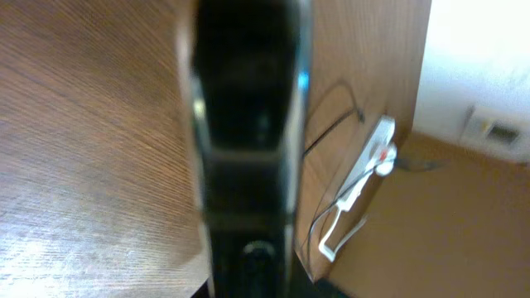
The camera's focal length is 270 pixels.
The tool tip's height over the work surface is 10.9 cm.
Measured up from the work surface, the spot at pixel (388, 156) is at 4.9 cm.
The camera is 14.7 cm above the work surface.
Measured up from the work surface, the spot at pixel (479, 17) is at 8.1 cm.
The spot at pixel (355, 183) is 1.8 cm above the work surface.
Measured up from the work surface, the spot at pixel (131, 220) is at 0.0 cm.
